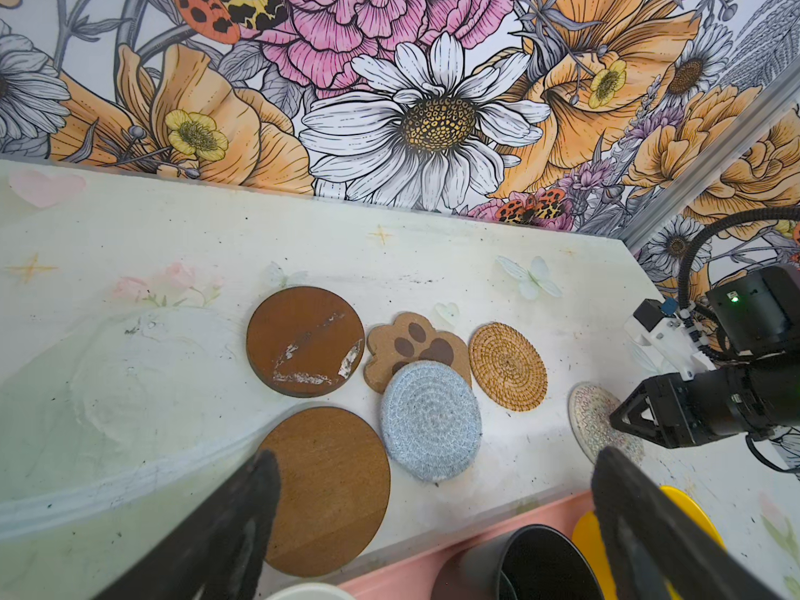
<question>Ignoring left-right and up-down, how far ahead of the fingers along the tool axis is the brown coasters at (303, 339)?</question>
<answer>223 millimetres ahead.</answer>
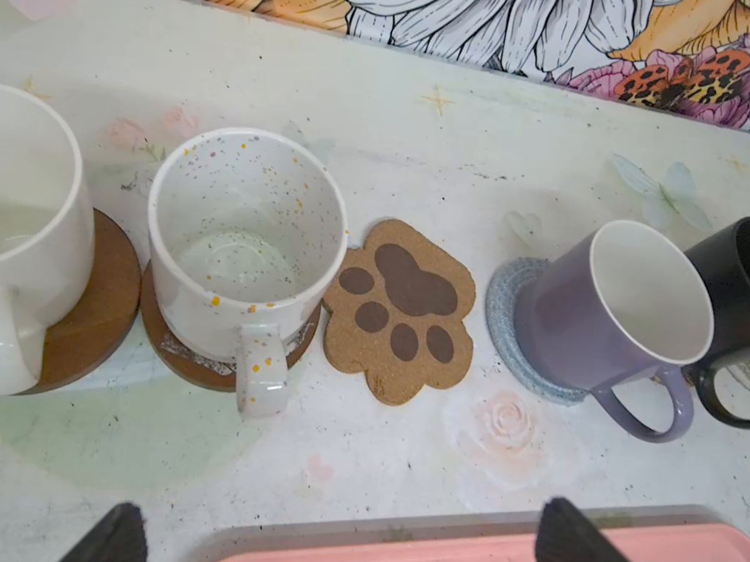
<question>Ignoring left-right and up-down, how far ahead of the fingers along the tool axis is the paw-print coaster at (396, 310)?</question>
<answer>223 millimetres ahead.</answer>
